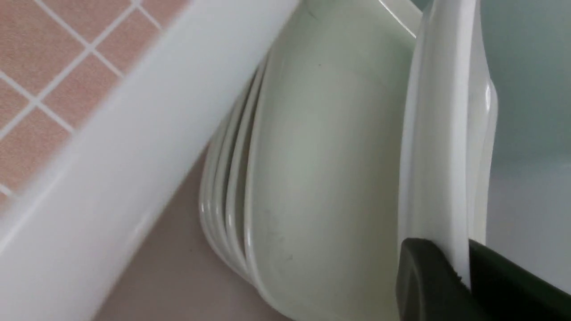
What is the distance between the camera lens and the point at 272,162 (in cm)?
22.7

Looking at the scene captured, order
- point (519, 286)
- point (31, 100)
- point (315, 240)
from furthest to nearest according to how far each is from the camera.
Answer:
point (315, 240) > point (31, 100) > point (519, 286)

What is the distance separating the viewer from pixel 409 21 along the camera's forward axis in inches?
11.75

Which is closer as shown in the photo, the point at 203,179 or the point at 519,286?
the point at 519,286

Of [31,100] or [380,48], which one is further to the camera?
[380,48]

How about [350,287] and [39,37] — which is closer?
[39,37]

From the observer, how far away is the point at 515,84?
1.230 ft

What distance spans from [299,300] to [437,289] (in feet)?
0.43

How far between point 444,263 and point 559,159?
390 mm

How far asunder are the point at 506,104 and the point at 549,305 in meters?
0.36

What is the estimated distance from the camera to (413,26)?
11.84 inches

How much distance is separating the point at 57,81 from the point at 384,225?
8.66 inches

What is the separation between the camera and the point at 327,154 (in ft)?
0.86

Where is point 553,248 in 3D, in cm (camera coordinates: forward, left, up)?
(36.7, -24.2, -7.6)

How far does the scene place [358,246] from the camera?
0.27 m

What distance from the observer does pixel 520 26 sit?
1.088 feet

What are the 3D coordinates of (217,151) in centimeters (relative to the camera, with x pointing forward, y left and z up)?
(20.3, 3.5, 0.7)

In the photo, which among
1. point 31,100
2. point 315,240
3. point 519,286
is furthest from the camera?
point 315,240

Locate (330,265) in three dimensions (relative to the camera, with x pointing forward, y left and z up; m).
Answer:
(0.247, -0.026, -0.061)

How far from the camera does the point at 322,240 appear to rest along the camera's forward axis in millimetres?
249

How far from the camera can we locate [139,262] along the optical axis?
21.1 centimetres

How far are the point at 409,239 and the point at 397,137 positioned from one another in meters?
0.20

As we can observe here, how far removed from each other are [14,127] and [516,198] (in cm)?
43.6
